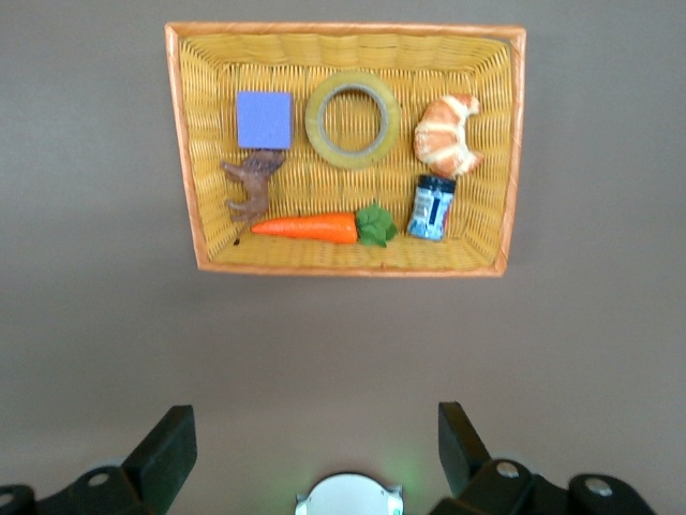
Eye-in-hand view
**Quick check: width of the tape? Measure in centimeters. No need to be exact. Tell me briefly.**
Looks like 11 cm.

**Does the basket measure less than 20 cm from side to side?**
No.

